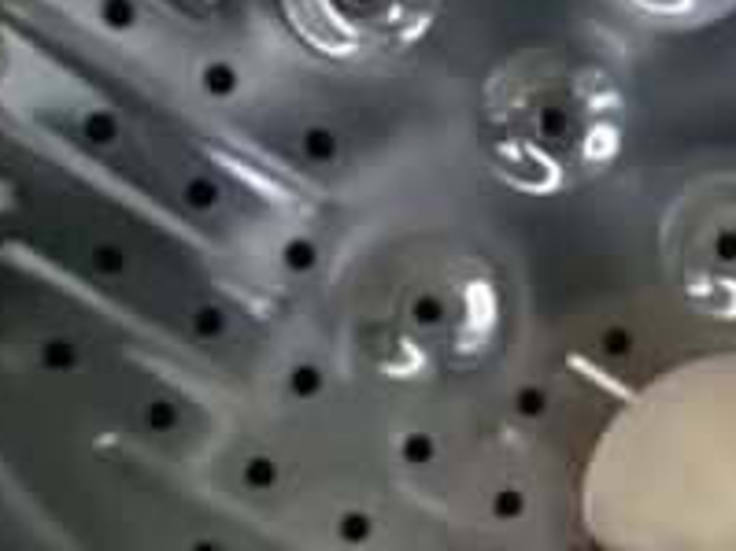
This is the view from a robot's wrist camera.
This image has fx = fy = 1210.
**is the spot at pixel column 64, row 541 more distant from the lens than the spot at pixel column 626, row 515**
Yes.

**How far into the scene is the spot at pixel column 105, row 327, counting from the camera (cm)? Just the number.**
27.1

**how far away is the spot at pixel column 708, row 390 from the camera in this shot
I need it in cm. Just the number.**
22.4

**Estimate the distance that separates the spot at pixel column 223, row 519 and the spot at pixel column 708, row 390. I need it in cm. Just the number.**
10.8

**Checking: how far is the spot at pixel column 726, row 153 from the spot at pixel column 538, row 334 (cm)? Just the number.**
6.0

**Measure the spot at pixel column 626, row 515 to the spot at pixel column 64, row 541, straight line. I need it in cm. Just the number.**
11.3

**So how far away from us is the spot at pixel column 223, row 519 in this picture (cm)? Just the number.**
27.1

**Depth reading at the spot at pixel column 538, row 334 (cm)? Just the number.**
27.3

